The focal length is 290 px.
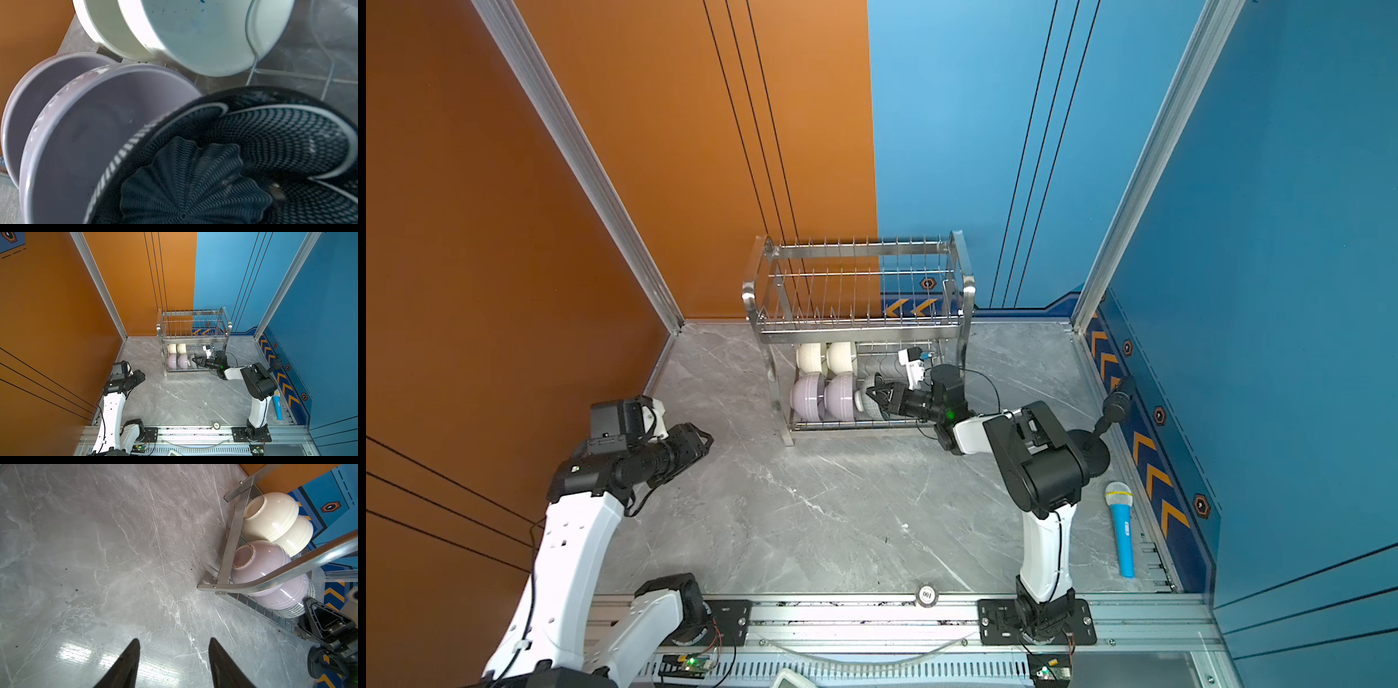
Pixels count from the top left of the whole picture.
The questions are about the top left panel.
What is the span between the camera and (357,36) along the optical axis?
20.0 cm

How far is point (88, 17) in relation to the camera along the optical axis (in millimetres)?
193

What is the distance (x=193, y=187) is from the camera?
138 mm

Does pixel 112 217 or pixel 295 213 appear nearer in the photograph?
pixel 112 217

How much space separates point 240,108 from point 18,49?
2.041ft

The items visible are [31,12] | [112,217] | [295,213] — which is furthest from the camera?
[31,12]

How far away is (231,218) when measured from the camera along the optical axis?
0.479ft

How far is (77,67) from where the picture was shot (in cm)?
19.6

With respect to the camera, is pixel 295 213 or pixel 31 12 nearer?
pixel 295 213

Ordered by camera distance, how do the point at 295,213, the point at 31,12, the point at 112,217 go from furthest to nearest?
1. the point at 31,12
2. the point at 295,213
3. the point at 112,217

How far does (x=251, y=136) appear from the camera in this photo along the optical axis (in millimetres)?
131

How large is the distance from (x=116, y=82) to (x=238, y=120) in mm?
61

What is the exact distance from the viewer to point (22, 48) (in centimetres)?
58.8

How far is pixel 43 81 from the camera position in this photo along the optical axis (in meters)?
0.180

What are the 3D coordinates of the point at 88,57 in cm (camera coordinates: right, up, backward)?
(-6.5, 3.6, -19.6)

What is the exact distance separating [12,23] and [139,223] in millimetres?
606

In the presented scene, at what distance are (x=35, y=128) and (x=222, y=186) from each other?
0.291 ft

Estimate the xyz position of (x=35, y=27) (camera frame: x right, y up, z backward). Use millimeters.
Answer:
(-331, 185, -597)

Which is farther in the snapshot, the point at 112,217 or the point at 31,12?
the point at 31,12

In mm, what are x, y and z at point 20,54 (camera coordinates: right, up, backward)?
(-365, 122, -590)

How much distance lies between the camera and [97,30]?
198mm

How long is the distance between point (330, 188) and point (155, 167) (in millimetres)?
66
